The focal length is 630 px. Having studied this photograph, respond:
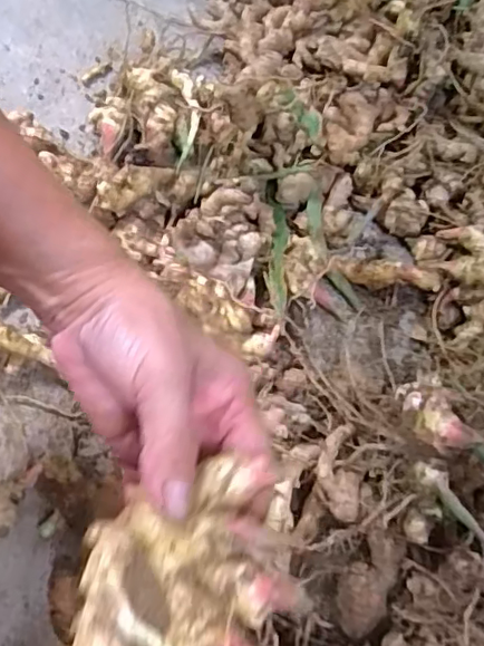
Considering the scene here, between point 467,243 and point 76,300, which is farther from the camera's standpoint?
point 467,243

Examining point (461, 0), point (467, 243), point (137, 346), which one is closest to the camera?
point (137, 346)

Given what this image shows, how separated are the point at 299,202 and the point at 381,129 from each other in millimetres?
95

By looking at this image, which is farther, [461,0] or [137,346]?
[461,0]

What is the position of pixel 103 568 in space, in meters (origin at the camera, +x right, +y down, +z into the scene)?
(-0.054, 0.090, 0.245)

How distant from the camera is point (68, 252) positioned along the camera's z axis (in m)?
0.26

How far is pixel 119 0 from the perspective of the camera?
1.964ft

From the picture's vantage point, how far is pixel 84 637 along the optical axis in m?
0.24

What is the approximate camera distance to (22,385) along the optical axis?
46.7 centimetres

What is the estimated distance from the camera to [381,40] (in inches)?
22.57

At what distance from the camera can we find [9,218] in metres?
0.25

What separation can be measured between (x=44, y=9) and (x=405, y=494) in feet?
1.77

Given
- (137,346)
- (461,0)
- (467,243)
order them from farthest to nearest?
1. (461,0)
2. (467,243)
3. (137,346)

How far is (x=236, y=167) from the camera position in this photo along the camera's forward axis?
0.51 metres

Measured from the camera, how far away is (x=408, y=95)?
0.55 metres

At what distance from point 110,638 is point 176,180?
0.36 m

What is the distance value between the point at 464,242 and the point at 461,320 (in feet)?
0.20

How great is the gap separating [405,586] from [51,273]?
0.33 metres

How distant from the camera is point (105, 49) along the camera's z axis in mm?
568

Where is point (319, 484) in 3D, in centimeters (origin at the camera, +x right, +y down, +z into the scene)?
(4.7, 10.0, 43.3)

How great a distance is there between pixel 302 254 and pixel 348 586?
23.1 centimetres

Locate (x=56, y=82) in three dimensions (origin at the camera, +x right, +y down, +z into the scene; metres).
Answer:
(-0.175, -0.228, 0.551)
